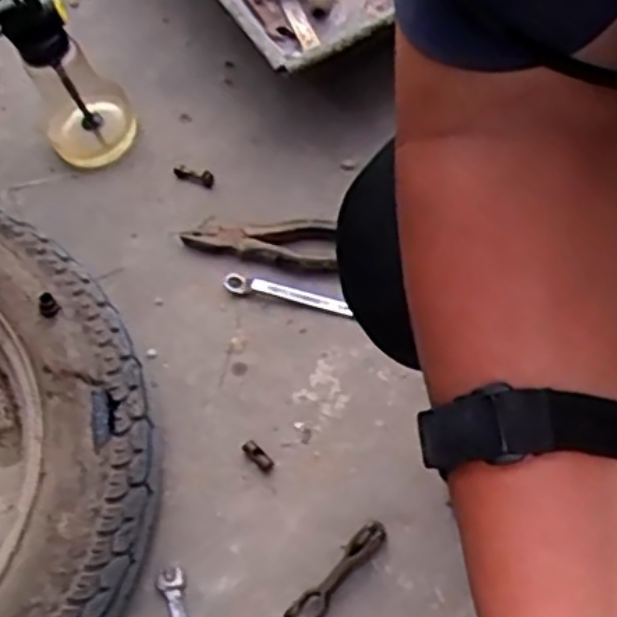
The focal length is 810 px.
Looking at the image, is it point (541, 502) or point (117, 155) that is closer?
point (541, 502)

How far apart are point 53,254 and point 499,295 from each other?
0.42m

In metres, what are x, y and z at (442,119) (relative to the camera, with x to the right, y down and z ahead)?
(0.046, -0.064, 0.285)

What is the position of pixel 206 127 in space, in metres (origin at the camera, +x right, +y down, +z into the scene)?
(-0.089, -0.158, 0.752)

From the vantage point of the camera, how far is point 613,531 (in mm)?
269

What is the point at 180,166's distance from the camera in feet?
2.35

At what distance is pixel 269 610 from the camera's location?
1.745ft

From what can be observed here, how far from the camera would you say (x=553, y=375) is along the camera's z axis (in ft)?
0.89

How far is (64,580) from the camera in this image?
1.644ft

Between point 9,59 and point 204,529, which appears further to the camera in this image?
point 9,59

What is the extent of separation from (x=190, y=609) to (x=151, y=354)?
0.20 m

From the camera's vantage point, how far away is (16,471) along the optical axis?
23.03 inches

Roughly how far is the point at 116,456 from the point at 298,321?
7.34 inches

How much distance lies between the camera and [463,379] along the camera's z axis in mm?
284

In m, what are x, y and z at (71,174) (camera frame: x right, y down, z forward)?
(-0.210, -0.117, 0.764)

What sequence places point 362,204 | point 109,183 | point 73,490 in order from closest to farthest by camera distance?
point 362,204 → point 73,490 → point 109,183

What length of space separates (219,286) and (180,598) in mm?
256

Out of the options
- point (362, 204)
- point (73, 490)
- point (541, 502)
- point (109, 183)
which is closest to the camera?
point (541, 502)

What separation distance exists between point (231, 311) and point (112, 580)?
0.776 feet

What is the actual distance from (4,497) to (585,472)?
1.444 feet

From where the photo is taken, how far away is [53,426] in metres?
0.54

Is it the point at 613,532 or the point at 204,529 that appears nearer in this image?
the point at 613,532

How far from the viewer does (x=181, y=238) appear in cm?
69.5
